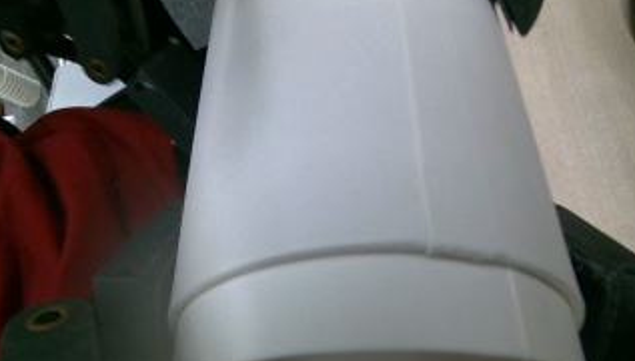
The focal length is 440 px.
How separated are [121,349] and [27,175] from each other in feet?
0.866

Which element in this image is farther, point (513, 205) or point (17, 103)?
point (17, 103)

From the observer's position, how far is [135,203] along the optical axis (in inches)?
11.83

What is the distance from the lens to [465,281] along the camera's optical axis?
54 millimetres

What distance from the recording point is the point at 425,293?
52 mm

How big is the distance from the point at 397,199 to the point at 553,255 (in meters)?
0.027

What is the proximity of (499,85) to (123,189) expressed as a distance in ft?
0.936

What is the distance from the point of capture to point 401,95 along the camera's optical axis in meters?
0.066

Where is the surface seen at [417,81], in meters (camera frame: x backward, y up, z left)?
(-0.067, 0.015, -0.015)

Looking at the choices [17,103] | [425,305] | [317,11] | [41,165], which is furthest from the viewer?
[17,103]

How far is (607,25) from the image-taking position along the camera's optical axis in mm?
169

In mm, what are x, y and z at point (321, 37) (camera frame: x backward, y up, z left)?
(-71, 23, -1)

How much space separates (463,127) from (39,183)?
11.51 inches

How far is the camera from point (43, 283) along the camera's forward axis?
0.247m

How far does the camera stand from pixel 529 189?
6.8 centimetres

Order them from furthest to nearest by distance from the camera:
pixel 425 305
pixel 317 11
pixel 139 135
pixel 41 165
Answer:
1. pixel 139 135
2. pixel 41 165
3. pixel 317 11
4. pixel 425 305

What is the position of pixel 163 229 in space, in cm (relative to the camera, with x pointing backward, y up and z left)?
(-7.9, -0.9, 2.8)

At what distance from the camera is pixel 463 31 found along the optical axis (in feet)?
0.250

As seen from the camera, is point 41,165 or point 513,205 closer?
point 513,205

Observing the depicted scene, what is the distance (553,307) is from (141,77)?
107 mm

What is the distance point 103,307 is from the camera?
67 millimetres

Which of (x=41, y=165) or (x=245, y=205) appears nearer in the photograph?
(x=245, y=205)

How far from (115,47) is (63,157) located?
22.5 cm
